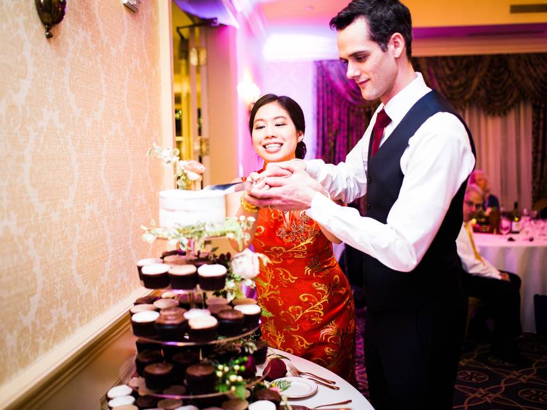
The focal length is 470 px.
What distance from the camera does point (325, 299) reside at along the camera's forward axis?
207cm

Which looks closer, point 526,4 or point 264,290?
point 264,290

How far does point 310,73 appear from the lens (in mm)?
8090

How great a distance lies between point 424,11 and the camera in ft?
21.6

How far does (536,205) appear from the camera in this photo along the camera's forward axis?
6.97 meters

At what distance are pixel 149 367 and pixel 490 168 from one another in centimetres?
791

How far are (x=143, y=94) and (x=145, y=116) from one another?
0.29ft

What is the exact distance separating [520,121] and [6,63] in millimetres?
8330

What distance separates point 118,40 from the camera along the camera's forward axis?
5.63 feet

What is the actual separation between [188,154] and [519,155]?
5.93m

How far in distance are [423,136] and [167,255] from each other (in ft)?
2.79

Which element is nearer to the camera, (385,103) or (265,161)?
(385,103)

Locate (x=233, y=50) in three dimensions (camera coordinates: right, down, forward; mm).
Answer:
(-394, -1535, 4678)

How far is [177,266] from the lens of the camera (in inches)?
46.7

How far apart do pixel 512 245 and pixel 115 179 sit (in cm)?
393

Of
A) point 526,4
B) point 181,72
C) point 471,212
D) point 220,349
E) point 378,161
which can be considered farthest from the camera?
point 526,4

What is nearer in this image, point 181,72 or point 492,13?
point 181,72

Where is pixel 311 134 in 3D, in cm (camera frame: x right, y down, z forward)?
(67, -122, 817)

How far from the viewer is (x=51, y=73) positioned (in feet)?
4.22

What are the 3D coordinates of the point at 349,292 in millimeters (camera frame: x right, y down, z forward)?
(351, 406, 2187)

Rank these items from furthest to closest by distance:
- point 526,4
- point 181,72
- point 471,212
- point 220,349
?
point 526,4 → point 181,72 → point 471,212 → point 220,349

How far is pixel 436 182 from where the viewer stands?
1388 millimetres

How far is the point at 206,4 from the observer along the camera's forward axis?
3.91 m
